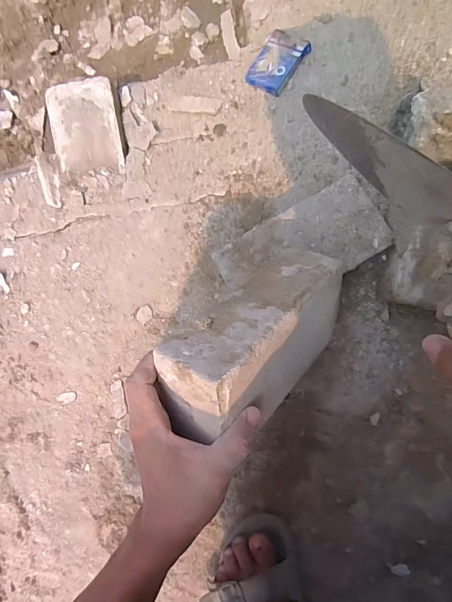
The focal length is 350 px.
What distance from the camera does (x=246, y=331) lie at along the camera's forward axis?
267 mm

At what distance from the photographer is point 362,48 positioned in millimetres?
518

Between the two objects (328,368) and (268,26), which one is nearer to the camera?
(328,368)

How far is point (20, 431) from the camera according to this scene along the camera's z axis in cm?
50.2

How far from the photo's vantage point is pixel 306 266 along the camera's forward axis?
0.344m

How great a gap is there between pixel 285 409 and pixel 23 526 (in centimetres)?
39.9

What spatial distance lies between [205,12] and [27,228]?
1.639 ft

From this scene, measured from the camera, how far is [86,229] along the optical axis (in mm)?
537

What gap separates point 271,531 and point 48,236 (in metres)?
0.529

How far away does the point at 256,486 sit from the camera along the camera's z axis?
0.468 meters

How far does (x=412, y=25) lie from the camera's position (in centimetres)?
50.5

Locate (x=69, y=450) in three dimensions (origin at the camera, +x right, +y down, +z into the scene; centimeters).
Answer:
(-22.2, 21.3, 49.0)

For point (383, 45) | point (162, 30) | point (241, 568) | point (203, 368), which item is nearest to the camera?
point (203, 368)

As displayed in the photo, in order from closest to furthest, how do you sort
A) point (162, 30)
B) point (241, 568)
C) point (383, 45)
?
point (241, 568)
point (383, 45)
point (162, 30)

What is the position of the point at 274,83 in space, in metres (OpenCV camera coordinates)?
(0.072, -0.324, 0.513)

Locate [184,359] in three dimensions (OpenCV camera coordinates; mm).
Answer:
(-30, 41, 246)

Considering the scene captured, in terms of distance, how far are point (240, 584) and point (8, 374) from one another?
16.76 inches

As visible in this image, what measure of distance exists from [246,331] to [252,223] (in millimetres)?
284

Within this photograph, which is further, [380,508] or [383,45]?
[383,45]

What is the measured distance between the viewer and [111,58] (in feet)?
2.095

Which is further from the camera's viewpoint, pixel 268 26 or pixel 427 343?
pixel 268 26

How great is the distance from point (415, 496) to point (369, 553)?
0.095 metres

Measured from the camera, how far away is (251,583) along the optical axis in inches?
16.43
